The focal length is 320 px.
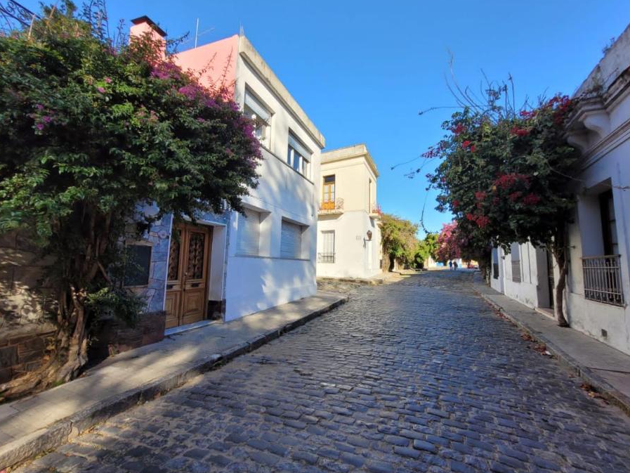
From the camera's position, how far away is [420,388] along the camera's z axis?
3982mm

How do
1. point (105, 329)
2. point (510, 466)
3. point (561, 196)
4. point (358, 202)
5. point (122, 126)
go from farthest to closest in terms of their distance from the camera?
point (358, 202)
point (561, 196)
point (105, 329)
point (122, 126)
point (510, 466)

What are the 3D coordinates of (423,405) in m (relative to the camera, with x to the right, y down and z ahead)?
(1.21, 1.88, 3.51)

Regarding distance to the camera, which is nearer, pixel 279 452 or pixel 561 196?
pixel 279 452

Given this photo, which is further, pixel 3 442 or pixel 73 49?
pixel 73 49

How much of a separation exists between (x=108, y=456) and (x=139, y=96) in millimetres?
3451

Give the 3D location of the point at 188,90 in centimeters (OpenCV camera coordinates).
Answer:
(-148, -172, 375)

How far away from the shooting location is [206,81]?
7.75 m

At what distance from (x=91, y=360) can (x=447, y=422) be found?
484 centimetres

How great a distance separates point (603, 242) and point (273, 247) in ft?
25.8

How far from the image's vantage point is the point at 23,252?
13.4 ft

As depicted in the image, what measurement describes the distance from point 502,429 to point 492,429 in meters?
0.10

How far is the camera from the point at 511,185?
6.02m

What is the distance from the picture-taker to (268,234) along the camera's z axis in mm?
9257

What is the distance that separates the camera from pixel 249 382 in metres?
4.29

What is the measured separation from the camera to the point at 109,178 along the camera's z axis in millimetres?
3385

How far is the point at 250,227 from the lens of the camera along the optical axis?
8.83m

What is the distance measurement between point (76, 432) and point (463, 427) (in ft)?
12.1

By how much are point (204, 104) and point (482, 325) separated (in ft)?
25.8

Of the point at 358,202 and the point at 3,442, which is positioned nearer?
the point at 3,442

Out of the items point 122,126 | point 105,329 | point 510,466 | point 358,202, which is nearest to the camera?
point 510,466

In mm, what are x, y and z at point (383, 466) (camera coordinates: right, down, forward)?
(545, 1800, 2495)

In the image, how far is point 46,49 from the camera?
3162 mm
